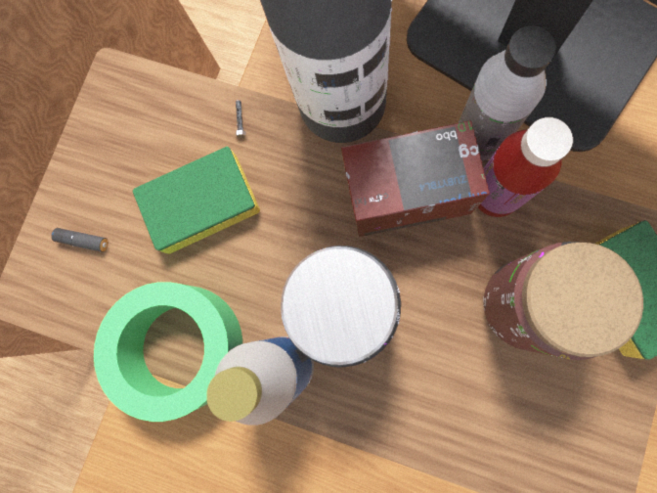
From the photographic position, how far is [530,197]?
0.381 m

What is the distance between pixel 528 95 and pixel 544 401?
0.266 m

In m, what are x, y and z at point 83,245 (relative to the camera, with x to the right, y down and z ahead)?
(-0.234, -0.001, 0.474)

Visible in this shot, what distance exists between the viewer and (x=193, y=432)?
451 millimetres

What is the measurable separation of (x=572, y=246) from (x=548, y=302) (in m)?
0.042

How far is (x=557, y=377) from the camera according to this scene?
0.427 meters

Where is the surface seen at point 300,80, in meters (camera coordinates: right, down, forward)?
(-0.021, -0.127, 0.370)

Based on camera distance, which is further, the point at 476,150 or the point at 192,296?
the point at 192,296

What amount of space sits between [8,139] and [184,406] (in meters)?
0.503

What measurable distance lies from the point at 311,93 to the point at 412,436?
0.309 metres

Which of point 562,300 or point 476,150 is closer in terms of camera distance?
point 562,300

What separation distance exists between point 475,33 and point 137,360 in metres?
0.450

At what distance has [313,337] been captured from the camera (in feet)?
1.029

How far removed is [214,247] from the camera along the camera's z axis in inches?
18.69

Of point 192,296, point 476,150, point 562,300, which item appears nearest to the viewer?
point 562,300

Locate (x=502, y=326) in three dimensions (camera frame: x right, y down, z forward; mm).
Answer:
(143, 66, 391)

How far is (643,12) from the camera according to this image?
18.10 inches

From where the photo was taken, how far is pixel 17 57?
2.131 ft

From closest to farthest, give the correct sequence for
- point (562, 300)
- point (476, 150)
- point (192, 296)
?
point (562, 300) < point (476, 150) < point (192, 296)

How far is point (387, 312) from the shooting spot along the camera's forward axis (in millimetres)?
312

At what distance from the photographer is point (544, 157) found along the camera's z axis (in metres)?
0.317

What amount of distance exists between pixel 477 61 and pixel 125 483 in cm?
51.9
